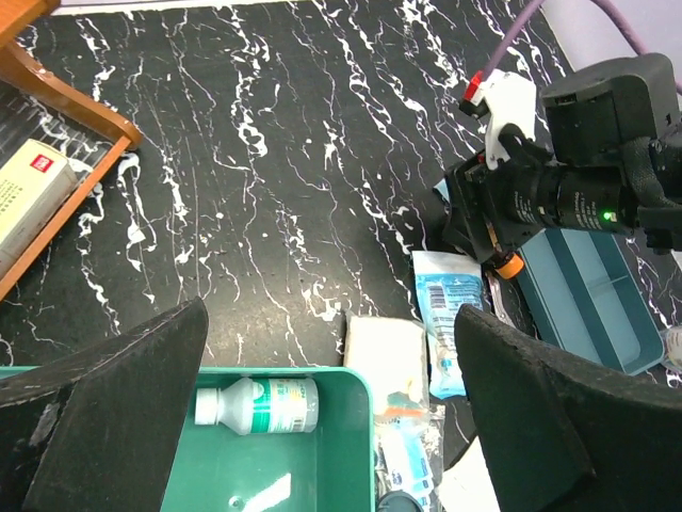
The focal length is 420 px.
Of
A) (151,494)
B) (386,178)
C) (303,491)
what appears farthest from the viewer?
(386,178)

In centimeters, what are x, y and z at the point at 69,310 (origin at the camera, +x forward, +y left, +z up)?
(35.5, 22.6, -4.5)

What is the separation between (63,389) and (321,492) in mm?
341

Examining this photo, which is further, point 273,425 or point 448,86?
point 448,86

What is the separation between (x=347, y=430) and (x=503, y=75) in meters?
0.315

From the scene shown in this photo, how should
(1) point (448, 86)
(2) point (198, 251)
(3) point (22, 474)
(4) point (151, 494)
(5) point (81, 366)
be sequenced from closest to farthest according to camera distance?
(3) point (22, 474) < (5) point (81, 366) < (4) point (151, 494) < (2) point (198, 251) < (1) point (448, 86)

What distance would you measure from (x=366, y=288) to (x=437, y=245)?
0.106m

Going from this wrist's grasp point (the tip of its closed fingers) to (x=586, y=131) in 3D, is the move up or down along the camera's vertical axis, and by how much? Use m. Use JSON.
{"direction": "up", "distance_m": 0.104}

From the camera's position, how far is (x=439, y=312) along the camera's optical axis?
440 mm

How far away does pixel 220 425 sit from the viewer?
36.0cm

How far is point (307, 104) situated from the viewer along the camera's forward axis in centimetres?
48.6

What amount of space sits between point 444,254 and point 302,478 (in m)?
0.272

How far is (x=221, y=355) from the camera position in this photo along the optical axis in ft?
1.250

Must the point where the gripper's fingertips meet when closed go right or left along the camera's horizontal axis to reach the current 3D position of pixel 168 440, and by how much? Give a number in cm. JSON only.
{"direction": "left", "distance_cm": 4.4}

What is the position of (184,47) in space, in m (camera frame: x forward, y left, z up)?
(0.460, 0.165, 0.235)

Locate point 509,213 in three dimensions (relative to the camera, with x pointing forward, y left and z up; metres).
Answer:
(0.373, -0.158, 0.040)

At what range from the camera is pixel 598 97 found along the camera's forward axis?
10.30 inches

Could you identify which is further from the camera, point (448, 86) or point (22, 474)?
point (448, 86)

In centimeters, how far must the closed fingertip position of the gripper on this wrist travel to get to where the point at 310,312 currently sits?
27.1

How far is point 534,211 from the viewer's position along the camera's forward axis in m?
0.346

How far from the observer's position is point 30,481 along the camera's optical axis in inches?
2.59

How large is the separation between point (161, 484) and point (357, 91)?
1.601ft

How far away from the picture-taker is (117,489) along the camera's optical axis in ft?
0.294

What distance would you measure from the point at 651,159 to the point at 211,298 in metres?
0.357

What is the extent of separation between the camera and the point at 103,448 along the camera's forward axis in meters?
0.084

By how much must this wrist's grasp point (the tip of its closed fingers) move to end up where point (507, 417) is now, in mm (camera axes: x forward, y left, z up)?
(-47, -45, -20)

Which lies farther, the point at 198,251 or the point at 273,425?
the point at 198,251
